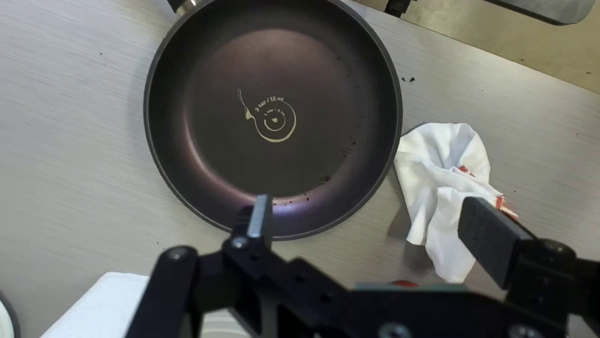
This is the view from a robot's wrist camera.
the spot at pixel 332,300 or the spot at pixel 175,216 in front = spot at pixel 332,300
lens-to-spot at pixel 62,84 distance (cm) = 48.2
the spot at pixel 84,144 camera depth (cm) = 50.0
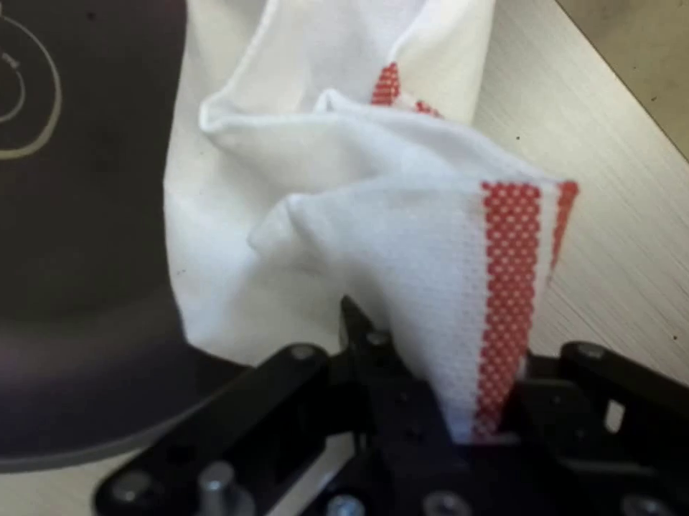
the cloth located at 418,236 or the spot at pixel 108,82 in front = cloth located at 418,236
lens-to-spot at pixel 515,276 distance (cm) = 10.5
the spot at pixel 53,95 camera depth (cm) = 21.4
